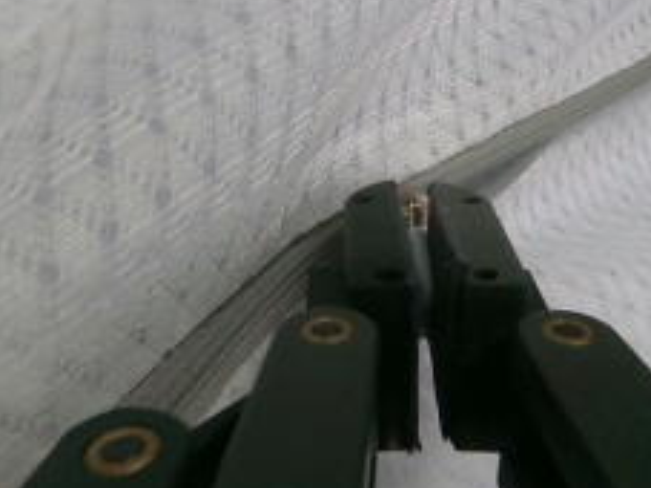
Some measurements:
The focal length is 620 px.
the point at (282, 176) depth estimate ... 4 in.
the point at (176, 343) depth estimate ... 4 in.
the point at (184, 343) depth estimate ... 4 in.
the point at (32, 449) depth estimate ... 3 in.
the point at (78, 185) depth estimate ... 4 in.
